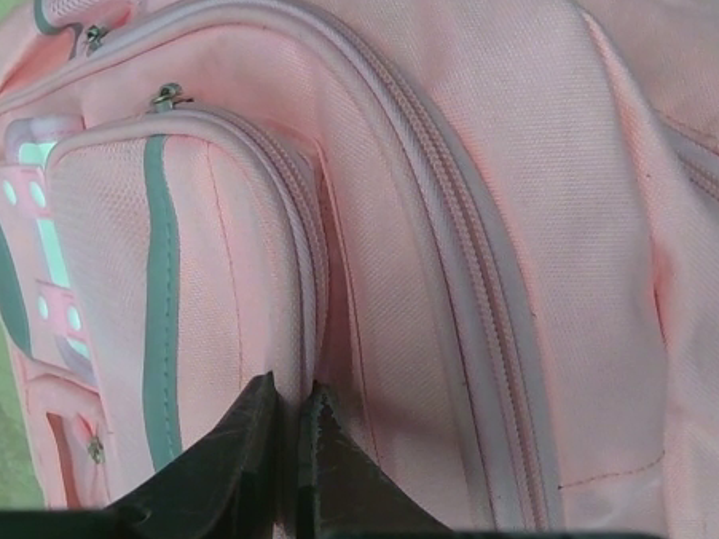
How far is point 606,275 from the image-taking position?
5.90 inches

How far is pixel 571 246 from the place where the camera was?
149mm

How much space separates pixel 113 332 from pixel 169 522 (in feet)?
0.344

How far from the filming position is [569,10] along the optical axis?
0.464 ft

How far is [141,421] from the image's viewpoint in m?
0.160

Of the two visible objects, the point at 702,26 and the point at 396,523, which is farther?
the point at 702,26

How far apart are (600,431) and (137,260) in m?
0.124

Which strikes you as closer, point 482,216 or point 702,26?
point 482,216

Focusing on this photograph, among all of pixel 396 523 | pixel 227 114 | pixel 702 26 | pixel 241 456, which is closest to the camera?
pixel 396 523

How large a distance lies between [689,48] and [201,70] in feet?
0.429

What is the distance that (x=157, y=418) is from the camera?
15.7cm

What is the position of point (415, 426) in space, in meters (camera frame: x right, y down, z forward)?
(0.013, 0.036, 0.143)

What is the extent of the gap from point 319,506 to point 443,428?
7.3cm

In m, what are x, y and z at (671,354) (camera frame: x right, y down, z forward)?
(0.077, 0.021, 0.156)

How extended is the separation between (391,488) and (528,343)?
0.075 meters

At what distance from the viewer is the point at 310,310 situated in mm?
135

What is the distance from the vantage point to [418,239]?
0.139 meters

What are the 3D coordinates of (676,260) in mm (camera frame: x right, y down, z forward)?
(74, -2, 148)

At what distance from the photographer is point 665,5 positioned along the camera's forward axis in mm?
179

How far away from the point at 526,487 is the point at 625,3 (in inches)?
5.32

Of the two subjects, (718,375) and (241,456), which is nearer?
(241,456)

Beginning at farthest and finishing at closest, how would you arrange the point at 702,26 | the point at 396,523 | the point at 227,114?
the point at 702,26 → the point at 227,114 → the point at 396,523

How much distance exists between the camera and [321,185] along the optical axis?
0.143 meters
